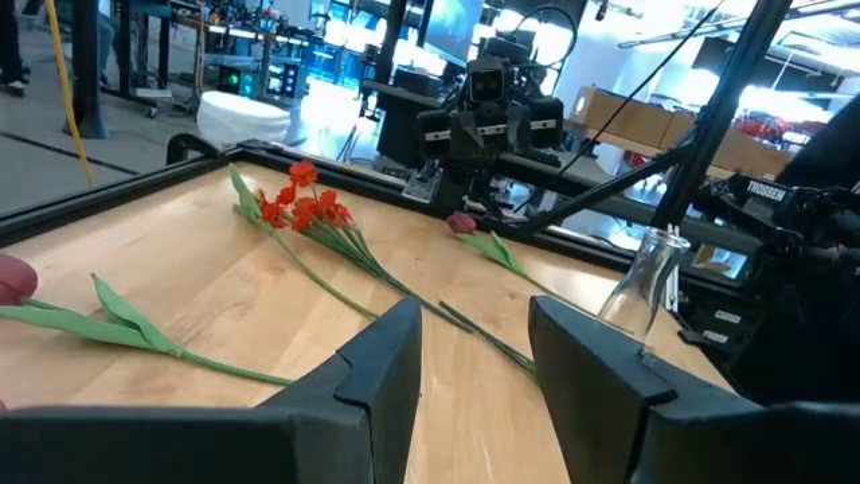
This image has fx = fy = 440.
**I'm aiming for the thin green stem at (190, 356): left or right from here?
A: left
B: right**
A: left

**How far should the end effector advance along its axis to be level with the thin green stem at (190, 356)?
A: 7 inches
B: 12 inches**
A: 7 inches

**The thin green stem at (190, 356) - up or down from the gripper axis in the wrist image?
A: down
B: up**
A: down

